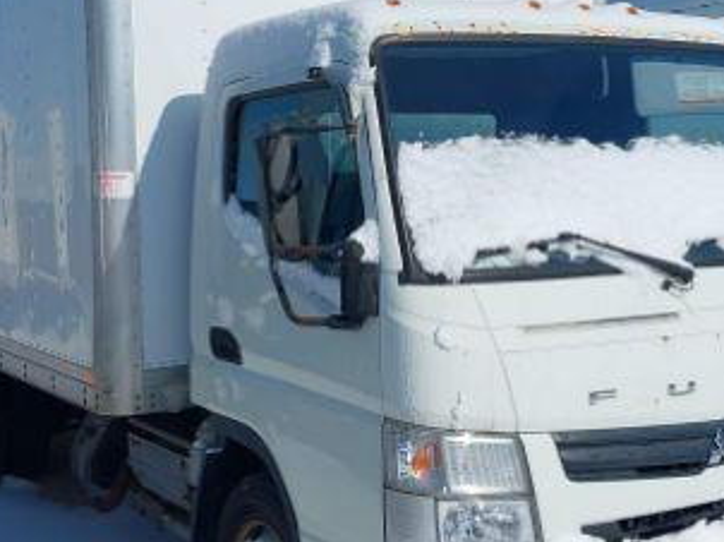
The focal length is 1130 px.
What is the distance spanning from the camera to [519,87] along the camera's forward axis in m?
3.79

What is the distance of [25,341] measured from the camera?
5.64 m

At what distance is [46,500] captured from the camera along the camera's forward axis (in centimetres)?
709

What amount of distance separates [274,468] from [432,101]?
4.55ft

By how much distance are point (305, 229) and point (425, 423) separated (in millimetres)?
854

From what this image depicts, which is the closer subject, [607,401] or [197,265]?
[607,401]

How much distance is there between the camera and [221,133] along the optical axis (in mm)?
4353

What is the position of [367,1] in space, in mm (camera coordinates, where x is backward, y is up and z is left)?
(-3813, 919, -21)

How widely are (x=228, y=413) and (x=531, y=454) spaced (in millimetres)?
1397

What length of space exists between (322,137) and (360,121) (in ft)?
0.76

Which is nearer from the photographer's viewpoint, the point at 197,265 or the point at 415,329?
the point at 415,329

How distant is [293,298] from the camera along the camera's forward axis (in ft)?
12.5

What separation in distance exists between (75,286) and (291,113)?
1475mm

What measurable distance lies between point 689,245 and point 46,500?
483 centimetres

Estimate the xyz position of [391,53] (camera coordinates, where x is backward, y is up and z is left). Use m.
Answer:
(-3.62, 0.70, -0.10)

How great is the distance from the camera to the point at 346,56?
363 centimetres

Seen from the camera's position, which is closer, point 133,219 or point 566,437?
point 566,437

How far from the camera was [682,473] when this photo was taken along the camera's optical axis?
137 inches

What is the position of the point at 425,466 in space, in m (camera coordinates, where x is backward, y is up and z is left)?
(-3.27, -0.56, -0.18)

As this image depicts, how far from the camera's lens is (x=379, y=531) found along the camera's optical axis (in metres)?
3.38

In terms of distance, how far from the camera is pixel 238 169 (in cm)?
427
